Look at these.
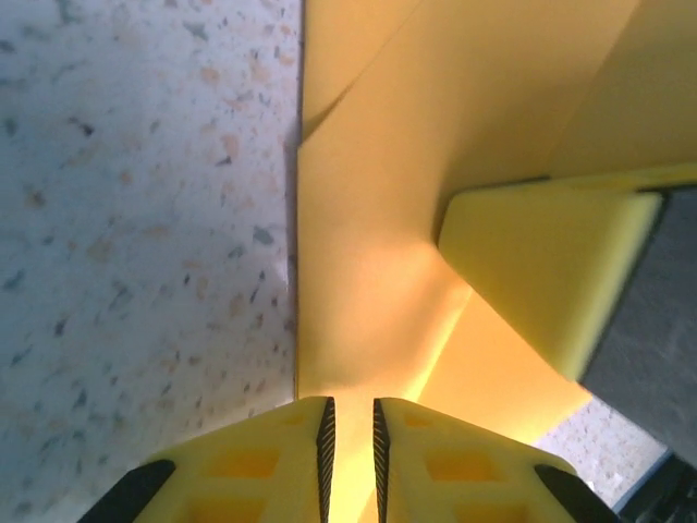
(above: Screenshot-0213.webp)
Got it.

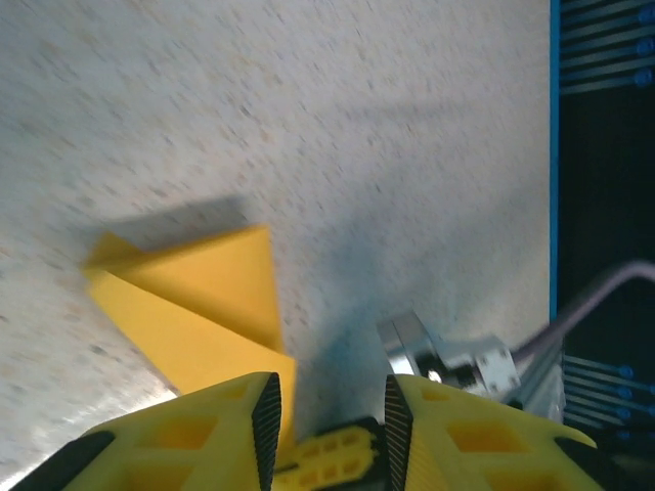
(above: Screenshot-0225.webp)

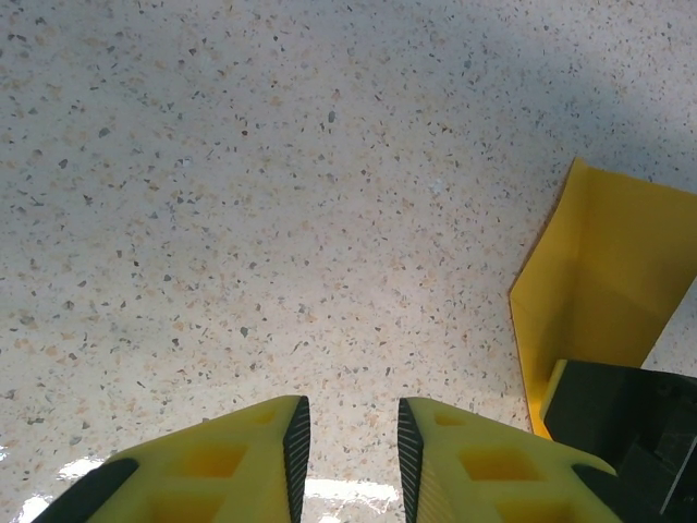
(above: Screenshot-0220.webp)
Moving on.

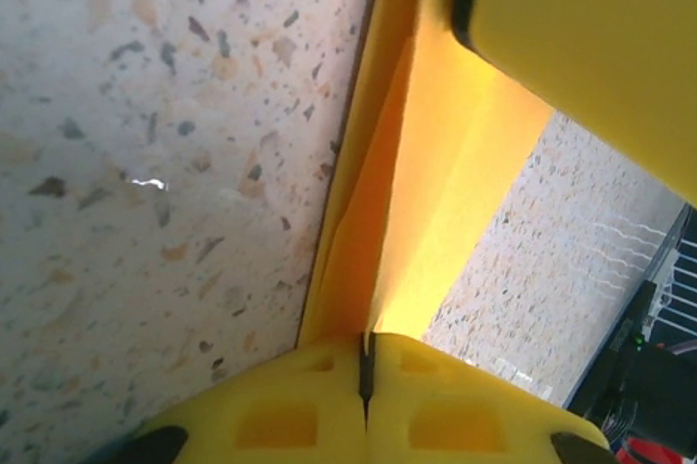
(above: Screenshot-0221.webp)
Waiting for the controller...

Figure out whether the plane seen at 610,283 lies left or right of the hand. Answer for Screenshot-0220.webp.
right
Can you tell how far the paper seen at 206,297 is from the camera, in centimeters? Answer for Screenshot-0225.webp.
16.3
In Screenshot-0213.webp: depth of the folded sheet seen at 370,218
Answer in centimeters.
8.9
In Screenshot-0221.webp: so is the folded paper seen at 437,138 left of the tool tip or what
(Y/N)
N
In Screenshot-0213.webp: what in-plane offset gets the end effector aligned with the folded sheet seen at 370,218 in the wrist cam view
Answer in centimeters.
right 0.3, up 4.0
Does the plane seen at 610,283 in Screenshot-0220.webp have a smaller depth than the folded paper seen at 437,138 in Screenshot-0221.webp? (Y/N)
N
